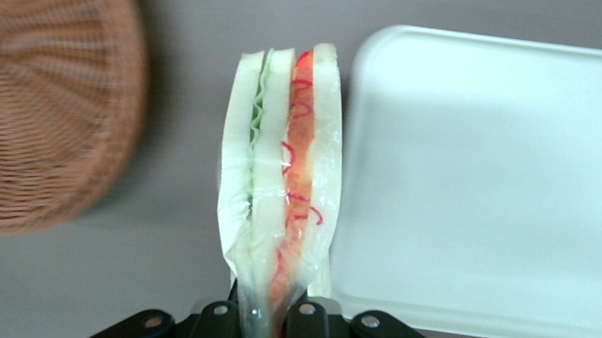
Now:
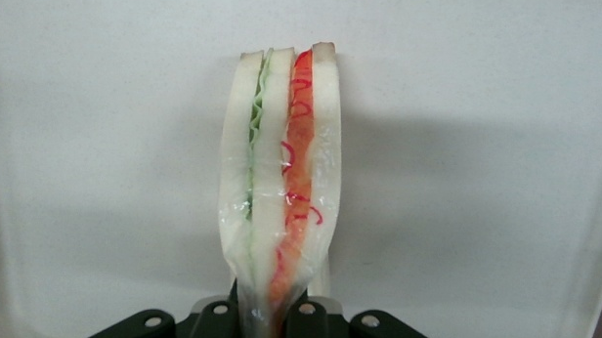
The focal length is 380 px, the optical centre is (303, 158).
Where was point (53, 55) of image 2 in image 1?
[416, 109]
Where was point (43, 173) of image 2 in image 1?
[384, 185]
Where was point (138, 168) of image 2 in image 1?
[451, 186]
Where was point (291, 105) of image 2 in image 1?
moved
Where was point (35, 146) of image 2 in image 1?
[385, 167]
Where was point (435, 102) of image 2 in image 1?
out of view
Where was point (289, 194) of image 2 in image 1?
moved
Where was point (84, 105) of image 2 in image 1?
[427, 143]
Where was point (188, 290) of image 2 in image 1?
[461, 269]
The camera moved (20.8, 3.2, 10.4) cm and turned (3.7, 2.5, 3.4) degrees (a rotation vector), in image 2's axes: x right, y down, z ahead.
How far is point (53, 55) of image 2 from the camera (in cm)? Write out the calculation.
Same point in image 1: (416, 109)
Lens distortion: small
Without the rotation = (416, 109) rotated by (-3.7, -2.5, -3.4) degrees = (395, 128)
Parallax in x = 395 - 53 = 342 px
Pixels from centre = 395 - 303 = 92 px
Depth = (focal length × move right - pixels from centre × move ahead) / parallax = (380 × 20.8 - 92 × 10.4) / 342 = (7904 - 956.8) / 342 = 6947.2 / 342 = 20.3 cm
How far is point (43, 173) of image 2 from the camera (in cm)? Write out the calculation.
Same point in image 1: (384, 185)
Lens distortion: small
Without the rotation = (384, 185) rotated by (-3.7, -2.5, -3.4) degrees = (369, 205)
Parallax in x = 369 - 43 = 326 px
Pixels from centre = 369 - 303 = 66 px
Depth = (focal length × move right - pixels from centre × move ahead) / parallax = (380 × 20.8 - 66 × 10.4) / 326 = (7904 - 686.4) / 326 = 7217.6 / 326 = 22.1 cm
